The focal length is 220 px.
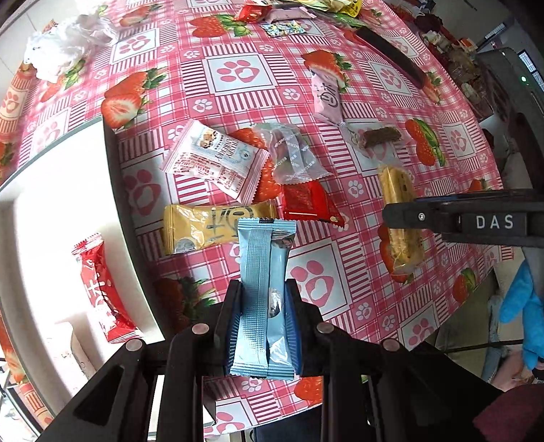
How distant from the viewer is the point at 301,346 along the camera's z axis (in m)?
0.07

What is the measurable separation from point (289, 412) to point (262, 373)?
11.7 centimetres

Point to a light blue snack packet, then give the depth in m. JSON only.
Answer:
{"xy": [261, 273], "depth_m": 0.112}

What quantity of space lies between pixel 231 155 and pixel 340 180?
0.342 feet

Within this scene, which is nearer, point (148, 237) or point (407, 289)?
point (148, 237)

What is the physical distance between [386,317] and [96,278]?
264 mm

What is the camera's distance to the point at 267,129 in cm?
18.6

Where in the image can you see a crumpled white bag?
(64, 46)

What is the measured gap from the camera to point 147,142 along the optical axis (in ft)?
0.55

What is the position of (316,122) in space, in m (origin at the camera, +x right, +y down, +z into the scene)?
(0.046, -0.101, 0.208)

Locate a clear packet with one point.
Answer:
(292, 154)

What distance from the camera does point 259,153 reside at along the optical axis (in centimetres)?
18.3

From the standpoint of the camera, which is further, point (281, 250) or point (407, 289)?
point (407, 289)

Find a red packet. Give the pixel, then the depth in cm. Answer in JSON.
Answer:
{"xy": [103, 291], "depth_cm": 12.2}

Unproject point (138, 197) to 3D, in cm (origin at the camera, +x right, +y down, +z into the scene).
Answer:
(-11.1, -2.1, 16.0)

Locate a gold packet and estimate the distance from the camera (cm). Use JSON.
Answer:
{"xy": [209, 228], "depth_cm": 15.8}

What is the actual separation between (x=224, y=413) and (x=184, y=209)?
0.19 metres

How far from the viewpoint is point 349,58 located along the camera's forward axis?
24.4cm

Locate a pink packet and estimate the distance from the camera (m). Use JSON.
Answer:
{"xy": [326, 97], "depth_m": 0.201}

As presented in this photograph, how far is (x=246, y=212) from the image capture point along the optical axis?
0.540 feet

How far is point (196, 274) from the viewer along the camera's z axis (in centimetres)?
16.0

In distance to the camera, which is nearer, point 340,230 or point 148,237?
point 148,237

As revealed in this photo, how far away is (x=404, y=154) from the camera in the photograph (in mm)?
231
